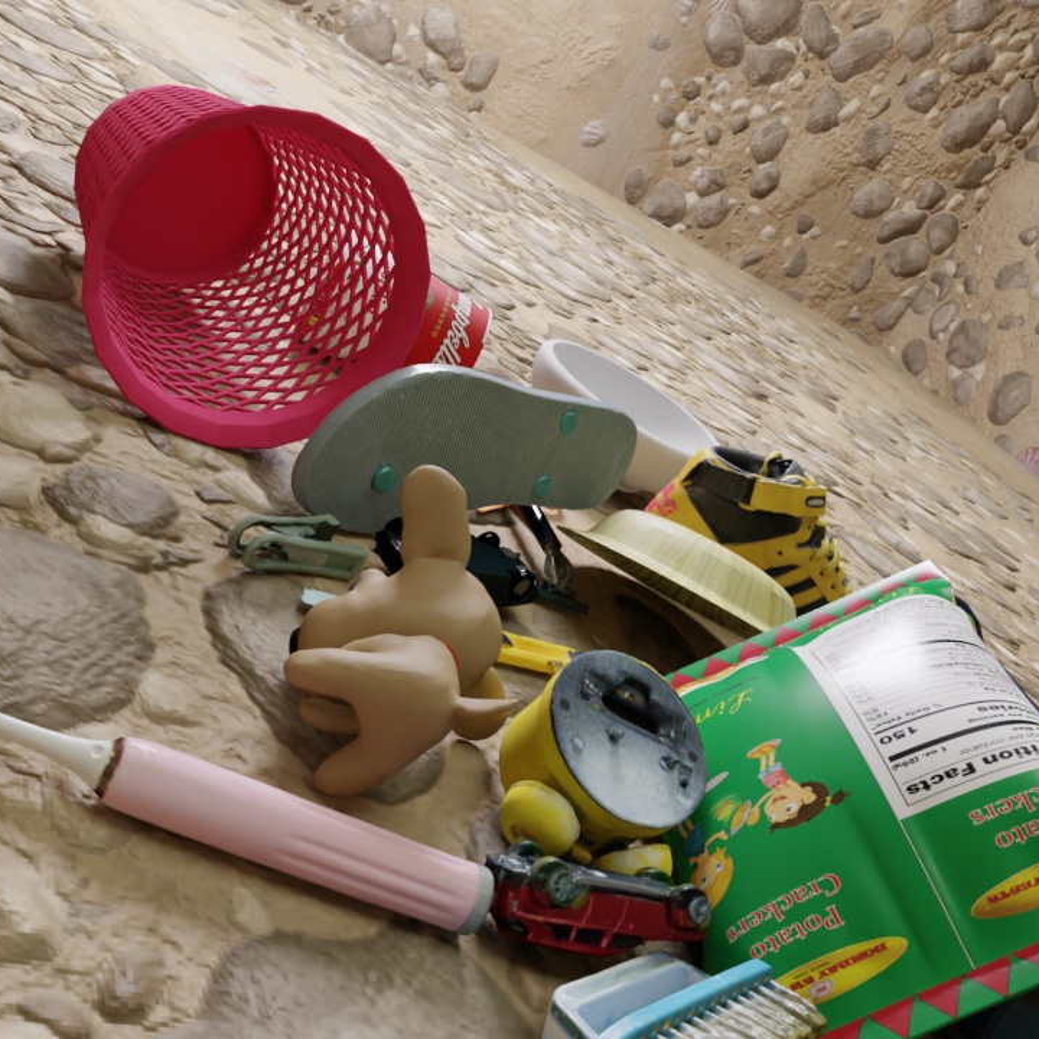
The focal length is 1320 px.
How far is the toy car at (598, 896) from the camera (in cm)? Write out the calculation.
Edges: (486, 864), (709, 921)
Physical size across the line of sight ≈ 8.8 cm
Size in pixels = sqrt((709 - 486)^2 + (921 - 864)^2) = 230 px
Depth = focal length * physical size / size in pixels = 1320 * 8.8 / 230 = 50.5 cm
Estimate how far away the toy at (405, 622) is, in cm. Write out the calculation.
Edges: (411, 470), (480, 740)
Physical size across the line of sight ≈ 11.4 cm
Size in pixels = sqrt((480 - 411)^2 + (740 - 470)^2) = 279 px
Depth = focal length * physical size / size in pixels = 1320 * 11.4 / 279 = 53.9 cm
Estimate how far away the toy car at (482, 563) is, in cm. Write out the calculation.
Edges: (375, 534), (539, 585)
Physical size across the line of sight ≈ 9.3 cm
Size in pixels = sqrt((539 - 375)^2 + (585 - 534)^2) = 172 px
Depth = focal length * physical size / size in pixels = 1320 * 9.3 / 172 = 71.4 cm
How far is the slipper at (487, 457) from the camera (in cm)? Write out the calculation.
Edges: (293, 463), (635, 427)
Physical size across the line of sight ≈ 20.3 cm
Size in pixels = sqrt((635 - 293)^2 + (463 - 427)^2) = 344 px
Depth = focal length * physical size / size in pixels = 1320 * 20.3 / 344 = 77.9 cm
